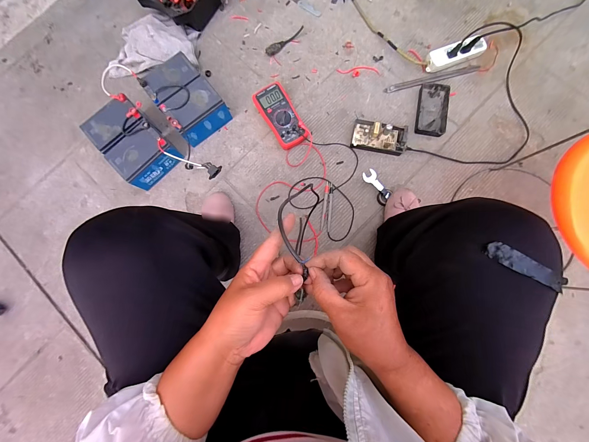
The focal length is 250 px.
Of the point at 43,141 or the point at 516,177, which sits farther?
the point at 43,141

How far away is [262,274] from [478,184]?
0.72 metres

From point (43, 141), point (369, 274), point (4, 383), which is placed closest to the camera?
point (369, 274)

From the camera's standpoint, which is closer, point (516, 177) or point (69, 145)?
point (516, 177)

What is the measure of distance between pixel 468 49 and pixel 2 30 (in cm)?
151.4

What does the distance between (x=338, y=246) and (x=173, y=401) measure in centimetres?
53.5

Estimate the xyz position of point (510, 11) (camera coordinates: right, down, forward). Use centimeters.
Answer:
(66.9, -65.0, 78.2)

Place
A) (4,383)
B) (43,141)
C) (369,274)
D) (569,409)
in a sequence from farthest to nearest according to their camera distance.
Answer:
1. (43,141)
2. (4,383)
3. (569,409)
4. (369,274)

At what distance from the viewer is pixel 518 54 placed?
75.1cm

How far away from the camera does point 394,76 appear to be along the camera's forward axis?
0.77 metres

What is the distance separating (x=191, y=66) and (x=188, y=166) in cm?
27.5

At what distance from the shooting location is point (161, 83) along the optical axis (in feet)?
2.28

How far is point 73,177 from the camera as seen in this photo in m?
0.76

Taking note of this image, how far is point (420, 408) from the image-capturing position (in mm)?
226

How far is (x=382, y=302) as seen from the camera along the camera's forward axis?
0.24 meters

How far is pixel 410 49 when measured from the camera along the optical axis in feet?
2.56

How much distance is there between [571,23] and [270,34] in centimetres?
92.4

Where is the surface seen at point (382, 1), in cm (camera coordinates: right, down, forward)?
(28.3, -70.5, 80.7)

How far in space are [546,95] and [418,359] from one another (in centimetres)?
94.1

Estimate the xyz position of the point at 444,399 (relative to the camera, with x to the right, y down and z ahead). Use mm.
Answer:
(137, 164, 231)

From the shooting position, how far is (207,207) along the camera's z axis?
2.243 ft

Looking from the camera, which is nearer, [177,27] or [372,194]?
[372,194]

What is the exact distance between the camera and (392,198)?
0.67 meters
